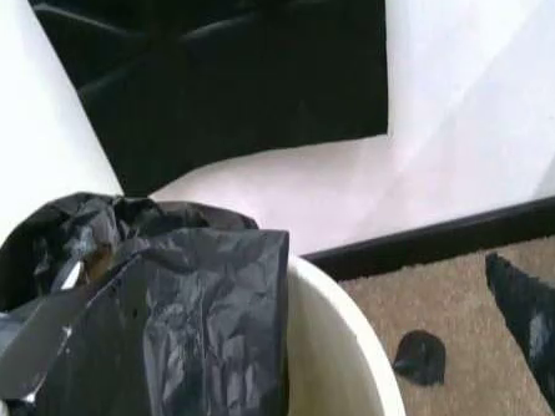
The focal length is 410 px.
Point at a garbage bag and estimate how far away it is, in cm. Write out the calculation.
Location: (200, 62)
Endpoints: (70, 77), (387, 77)
Apparent span = 387 - 70 = 317 px
Actual span ≈ 30.9 cm
Distance from the camera = focal length * actual span / apparent span = 410 * 30.9 / 317 = 40.0 cm
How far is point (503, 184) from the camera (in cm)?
51.0
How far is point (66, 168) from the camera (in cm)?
49.5
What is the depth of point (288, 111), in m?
0.414
